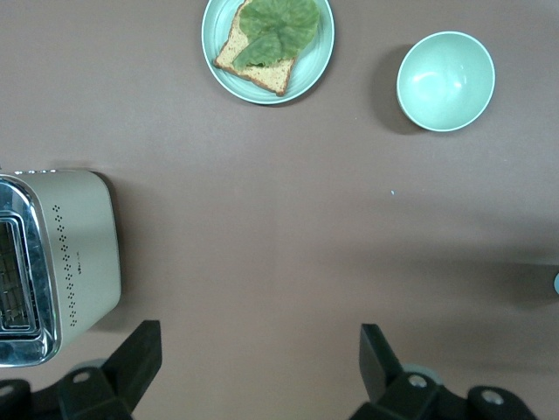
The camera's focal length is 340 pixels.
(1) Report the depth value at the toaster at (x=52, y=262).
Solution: 42.3 centimetres
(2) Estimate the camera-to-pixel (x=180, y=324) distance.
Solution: 61.0 centimetres
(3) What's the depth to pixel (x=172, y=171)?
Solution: 56.5 centimetres
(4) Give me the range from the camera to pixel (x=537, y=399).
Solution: 59.9 centimetres
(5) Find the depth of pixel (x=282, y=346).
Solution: 60.7 centimetres
